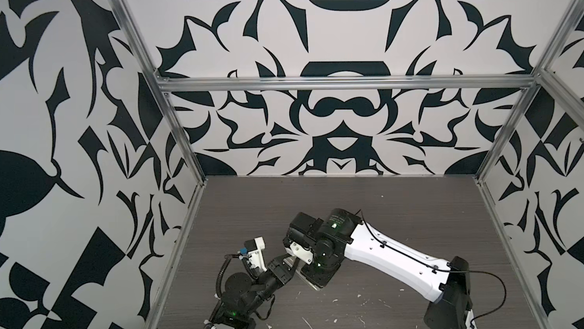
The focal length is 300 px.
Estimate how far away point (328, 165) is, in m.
1.225
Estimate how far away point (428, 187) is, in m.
1.242
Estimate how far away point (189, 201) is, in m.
1.207
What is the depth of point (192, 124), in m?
1.078
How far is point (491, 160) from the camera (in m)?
1.184
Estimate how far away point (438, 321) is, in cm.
52.2
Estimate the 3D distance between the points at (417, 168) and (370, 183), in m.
0.207
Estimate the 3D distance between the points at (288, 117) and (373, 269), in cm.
70.7
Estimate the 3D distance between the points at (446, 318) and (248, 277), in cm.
40.4
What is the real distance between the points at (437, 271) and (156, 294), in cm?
89.3
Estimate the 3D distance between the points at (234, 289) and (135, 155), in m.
0.540
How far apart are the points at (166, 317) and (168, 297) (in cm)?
6.4
